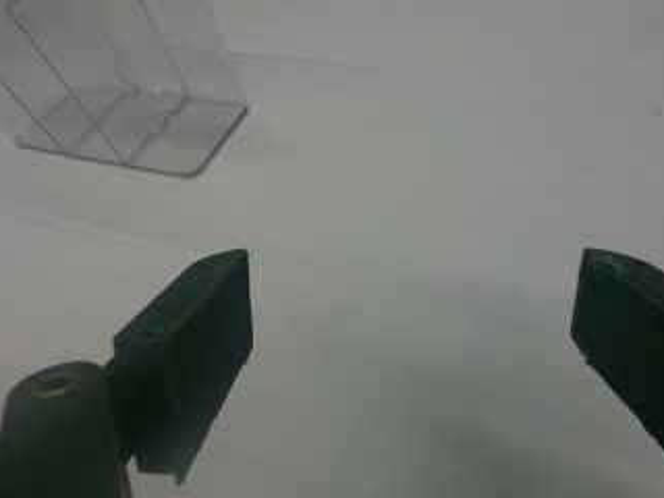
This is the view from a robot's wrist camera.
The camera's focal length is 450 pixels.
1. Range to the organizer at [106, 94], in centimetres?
19.7 centimetres.
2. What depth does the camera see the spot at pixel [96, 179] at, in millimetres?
241 millimetres.
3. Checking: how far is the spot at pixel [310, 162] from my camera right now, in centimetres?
21.9 centimetres.
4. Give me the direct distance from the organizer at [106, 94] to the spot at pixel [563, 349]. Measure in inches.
8.0 inches.
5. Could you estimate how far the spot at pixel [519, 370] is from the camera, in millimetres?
141 millimetres.
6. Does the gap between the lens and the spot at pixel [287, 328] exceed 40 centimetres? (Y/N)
N.
